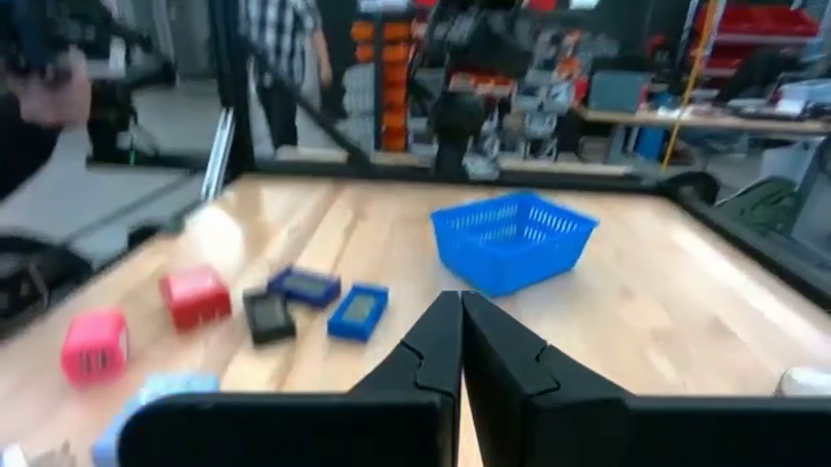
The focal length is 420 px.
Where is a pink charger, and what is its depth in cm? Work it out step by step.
Pixel: (94, 352)
Edge pixels: (90, 313), (98, 382)
Apparent size = √((98 - 90)² + (382 - 313)²) = 69 px
Actual size ≈ 5.0 cm
Distance from the camera = focal length · actual size / apparent size = 420 · 5.0 / 69 = 30.4 cm
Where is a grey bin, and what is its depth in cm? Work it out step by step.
Pixel: (616, 90)
Edge pixels: (590, 89), (642, 93)
Apparent size = √((642 - 590)² + (93 - 89)²) = 52 px
Actual size ≈ 23.3 cm
Distance from the camera = focal length · actual size / apparent size = 420 · 23.3 / 52 = 188.2 cm
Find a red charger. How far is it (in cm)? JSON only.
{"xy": [195, 291], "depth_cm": 35.3}
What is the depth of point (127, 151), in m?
0.73
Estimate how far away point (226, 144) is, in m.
0.66
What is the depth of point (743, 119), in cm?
202.1
